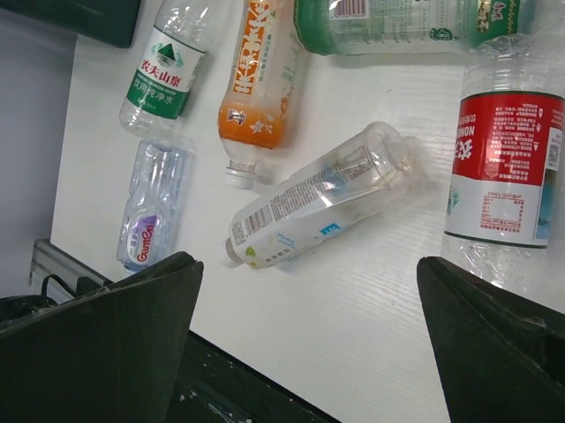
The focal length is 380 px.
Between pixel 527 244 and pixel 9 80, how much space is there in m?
0.809

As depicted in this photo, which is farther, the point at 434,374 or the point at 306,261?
the point at 306,261

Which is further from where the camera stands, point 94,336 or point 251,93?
point 251,93

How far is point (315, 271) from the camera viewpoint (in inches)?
14.52

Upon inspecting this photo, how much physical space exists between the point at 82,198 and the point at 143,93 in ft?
0.986

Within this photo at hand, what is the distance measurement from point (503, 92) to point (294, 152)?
0.694 ft

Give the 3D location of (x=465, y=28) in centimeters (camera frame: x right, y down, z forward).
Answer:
(11.9, -11.9, 23.7)

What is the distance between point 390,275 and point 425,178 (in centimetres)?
8.7

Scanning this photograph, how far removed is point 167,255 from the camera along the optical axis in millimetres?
513

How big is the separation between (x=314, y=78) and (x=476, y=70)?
0.175 metres

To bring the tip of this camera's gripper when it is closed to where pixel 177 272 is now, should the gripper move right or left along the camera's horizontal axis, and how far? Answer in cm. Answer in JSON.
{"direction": "left", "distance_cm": 4.4}

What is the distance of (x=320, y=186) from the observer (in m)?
0.293

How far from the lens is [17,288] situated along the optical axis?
770 mm

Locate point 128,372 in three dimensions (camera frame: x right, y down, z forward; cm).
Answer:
(-3.7, 3.9, 9.5)

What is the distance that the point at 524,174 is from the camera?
20.8cm

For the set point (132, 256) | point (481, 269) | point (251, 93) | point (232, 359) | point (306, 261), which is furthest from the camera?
point (132, 256)

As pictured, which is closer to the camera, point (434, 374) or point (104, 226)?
point (434, 374)

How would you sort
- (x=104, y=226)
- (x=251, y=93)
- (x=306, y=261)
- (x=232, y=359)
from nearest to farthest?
1. (x=251, y=93)
2. (x=306, y=261)
3. (x=232, y=359)
4. (x=104, y=226)

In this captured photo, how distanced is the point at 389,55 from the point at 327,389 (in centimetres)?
31.1

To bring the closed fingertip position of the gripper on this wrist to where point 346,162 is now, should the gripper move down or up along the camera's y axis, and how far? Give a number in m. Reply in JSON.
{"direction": "up", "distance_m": 0.054}

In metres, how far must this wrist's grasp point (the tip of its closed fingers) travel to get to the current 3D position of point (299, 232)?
0.166

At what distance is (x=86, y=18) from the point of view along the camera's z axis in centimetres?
52.2

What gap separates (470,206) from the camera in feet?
0.735

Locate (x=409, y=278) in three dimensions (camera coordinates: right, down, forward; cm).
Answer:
(10.6, 5.6, 31.0)

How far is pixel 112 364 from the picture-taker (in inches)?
3.46

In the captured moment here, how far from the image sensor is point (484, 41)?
0.761 ft

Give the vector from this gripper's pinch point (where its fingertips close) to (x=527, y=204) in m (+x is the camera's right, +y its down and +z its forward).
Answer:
(0.132, -0.022, 0.059)
